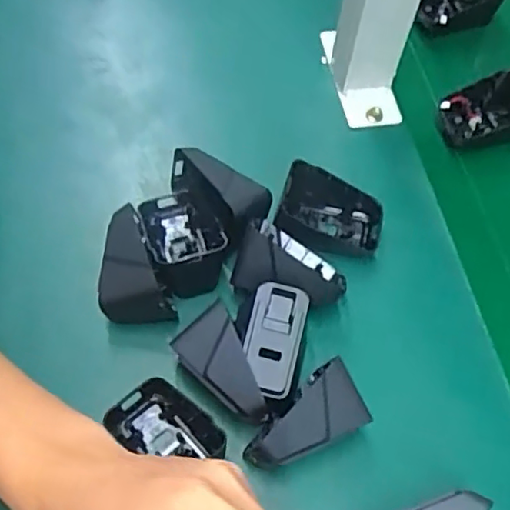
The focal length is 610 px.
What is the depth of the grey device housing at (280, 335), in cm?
35.4
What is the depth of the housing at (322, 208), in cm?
41.1
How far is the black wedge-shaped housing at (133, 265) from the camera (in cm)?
38.2
